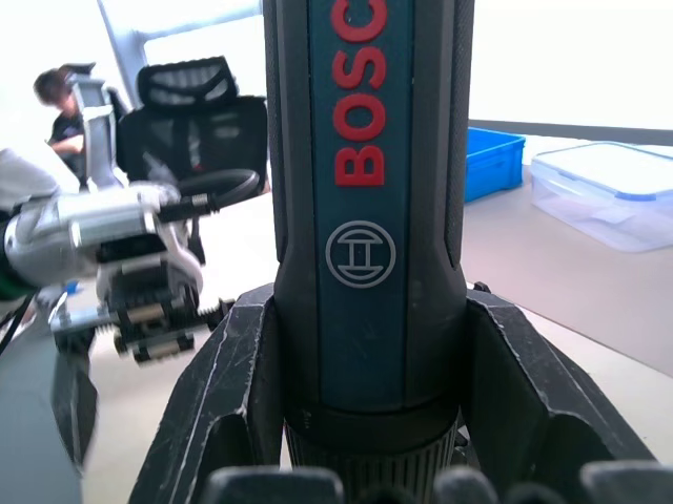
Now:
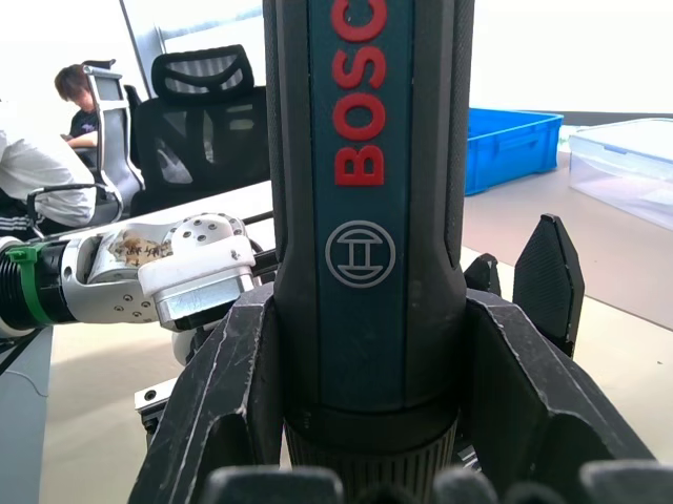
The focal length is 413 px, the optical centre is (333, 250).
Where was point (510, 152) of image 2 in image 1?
[479, 172]
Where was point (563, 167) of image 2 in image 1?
[527, 183]
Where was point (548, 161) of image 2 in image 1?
[514, 178]
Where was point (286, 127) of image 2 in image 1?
on the gripper
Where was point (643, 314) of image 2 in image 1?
[581, 328]
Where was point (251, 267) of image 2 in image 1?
hidden
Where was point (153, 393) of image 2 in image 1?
hidden
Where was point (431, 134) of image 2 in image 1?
on the gripper
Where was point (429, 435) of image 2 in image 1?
on the gripper
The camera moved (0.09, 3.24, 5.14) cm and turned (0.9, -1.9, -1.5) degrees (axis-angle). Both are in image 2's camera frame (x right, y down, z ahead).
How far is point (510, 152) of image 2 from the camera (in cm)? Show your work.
In image 1: (479, 172)
Lens distortion: small
Corrected for the turn = (479, 172) rotated by (-0.9, 1.9, 1.5) degrees = (496, 182)
Disparity in y = 182 − 152 = 30 px
Pixels from centre = 182 − 250 = -68 px
Depth = (focal length × move down − pixels from centre × move ahead) ÷ disparity = (413 × 3.24 − (-68) × 5.14) ÷ 30 = (1338.12 − (-349.52)) ÷ 30 = 1687.64 ÷ 30 = 56.3 cm
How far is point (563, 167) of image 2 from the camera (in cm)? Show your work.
In image 1: (527, 183)
Lens distortion: small
Corrected for the turn = (527, 183) rotated by (-0.9, 1.9, 1.5) degrees = (545, 194)
Disparity in y = 194 − 167 = 27 px
Pixels from centre = 194 − 250 = -56 px
Depth = (focal length × move down − pixels from centre × move ahead) ÷ disparity = (413 × 3.24 − (-56) × 5.14) ÷ 27 = (1338.12 − (-287.84)) ÷ 27 = 1625.96 ÷ 27 = 60.2 cm
